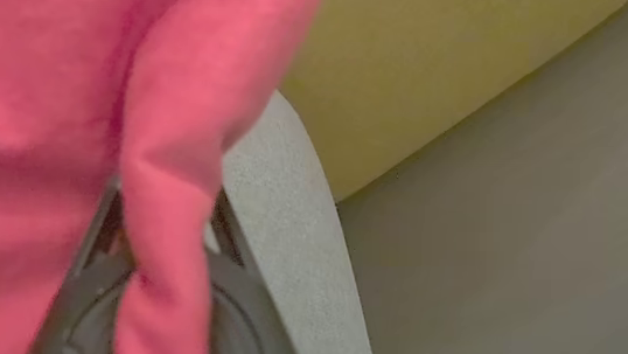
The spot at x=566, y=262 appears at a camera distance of fifty-six centimetres.
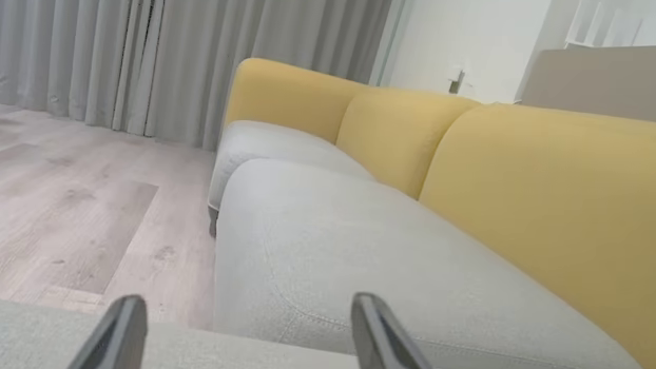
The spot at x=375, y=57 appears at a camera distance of three hundred eighty-two centimetres.
